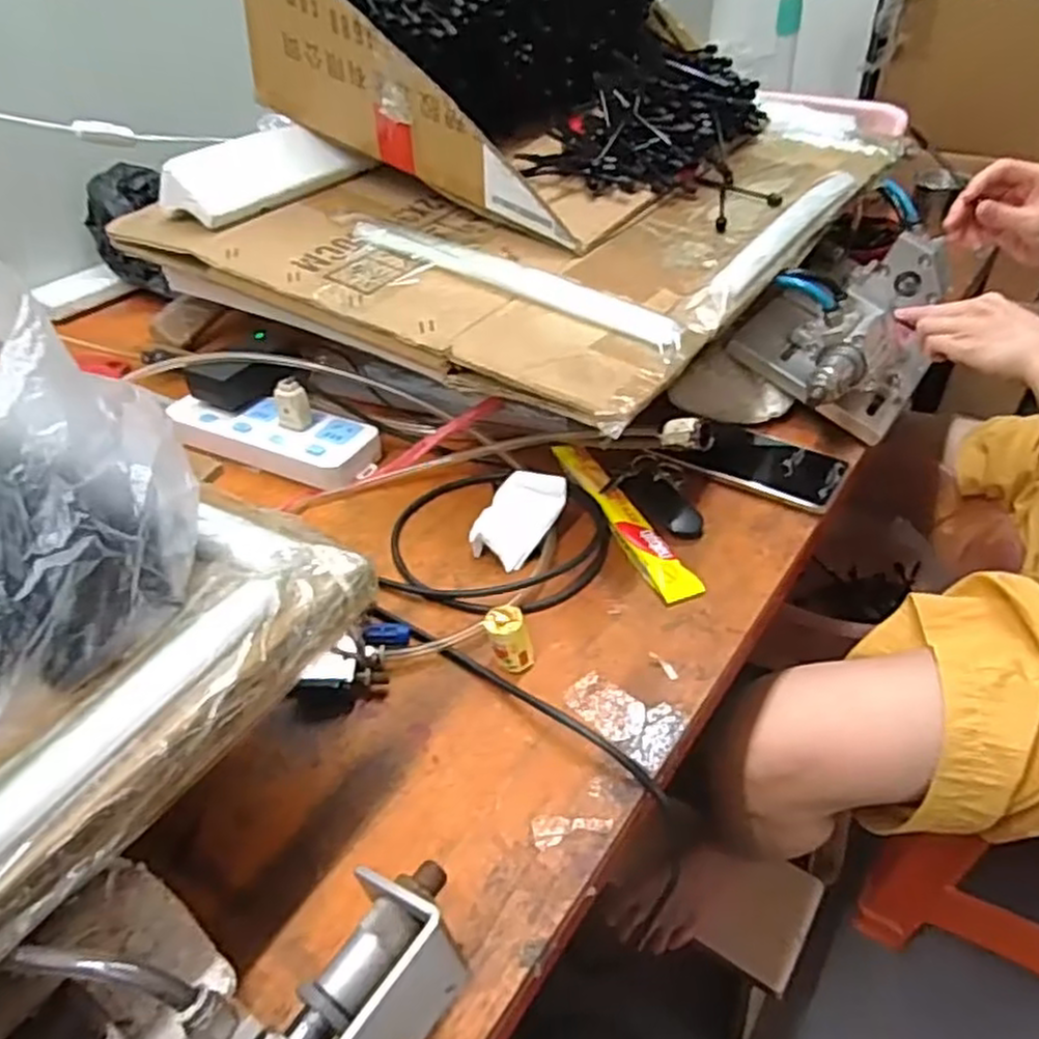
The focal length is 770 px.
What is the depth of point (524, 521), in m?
0.57
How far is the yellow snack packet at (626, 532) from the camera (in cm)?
61.3
